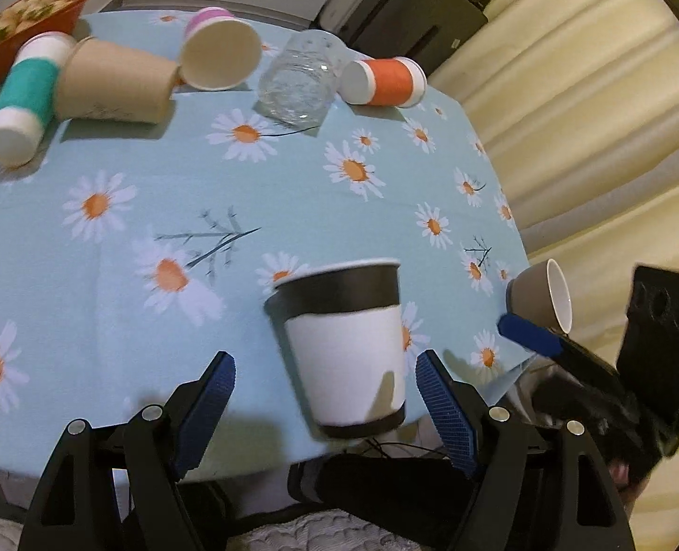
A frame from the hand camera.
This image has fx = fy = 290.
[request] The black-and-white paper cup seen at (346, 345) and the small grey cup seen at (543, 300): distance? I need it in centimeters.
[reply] 27.8 cm
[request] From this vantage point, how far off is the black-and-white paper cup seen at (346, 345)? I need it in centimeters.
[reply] 13.6 cm
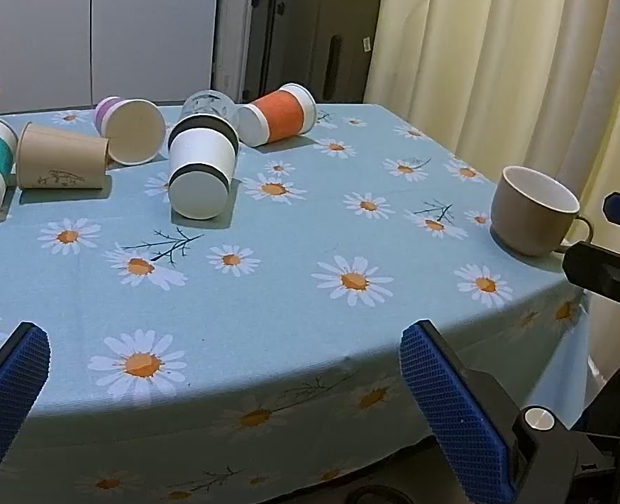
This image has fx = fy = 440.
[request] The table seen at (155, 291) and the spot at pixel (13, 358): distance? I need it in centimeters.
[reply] 23.5 cm
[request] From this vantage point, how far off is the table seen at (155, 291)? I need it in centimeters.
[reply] 30.8 cm
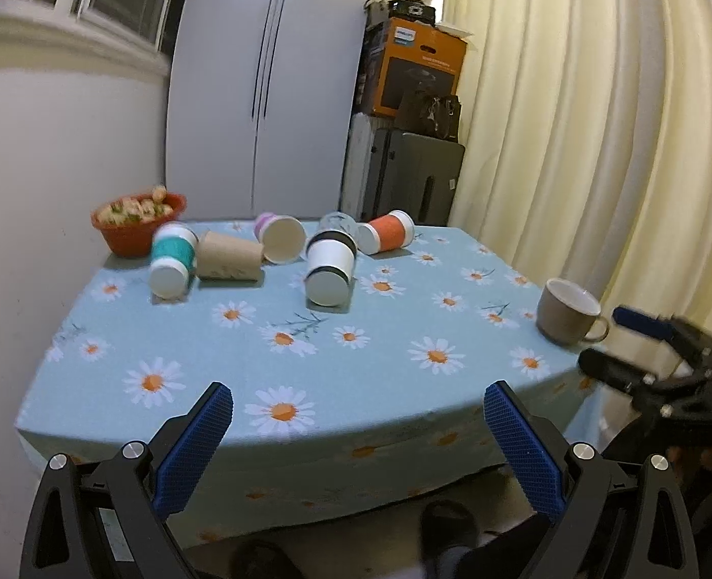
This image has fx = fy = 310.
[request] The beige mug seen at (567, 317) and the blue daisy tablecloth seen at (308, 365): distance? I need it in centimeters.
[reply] 35.3 cm
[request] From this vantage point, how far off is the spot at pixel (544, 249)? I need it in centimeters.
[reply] 102.9 cm
